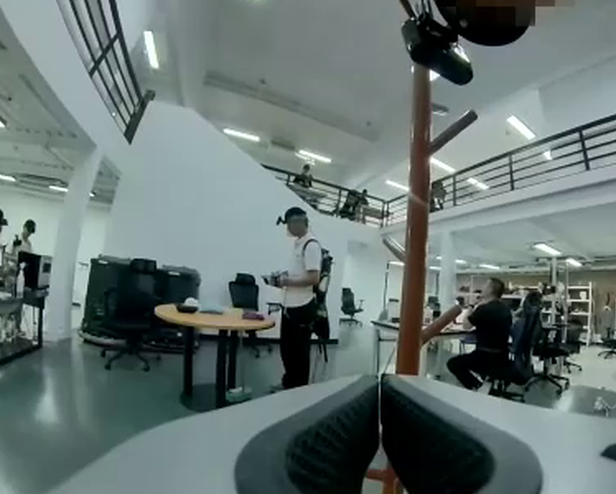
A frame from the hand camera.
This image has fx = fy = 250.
**does point x=521, y=58 sit further than 2 metres away from the lens**
Yes

**How far does point x=295, y=218 lie from the point of view of this shot? (in m)**
Close to 2.29 metres.

**How far is point x=521, y=58 from point x=481, y=224? (in m)**
I'd say 3.59 metres.

**Determine whether point x=269, y=251 is located at a distance greater than 2 metres from the camera.**
Yes

**Please report the distance between the lens and point x=481, y=224. (in m)**
It's about 4.16 metres away.

**Determine whether point x=168, y=336 is positioned farther from the camera than point x=155, y=246.**
No

**If I'm looking through this camera, how far away is point x=322, y=316? (in m)**
2.39 metres or so.

**Kindly provide the distance between point x=295, y=218 and point x=168, y=336. (in m)**
Around 2.60 metres.

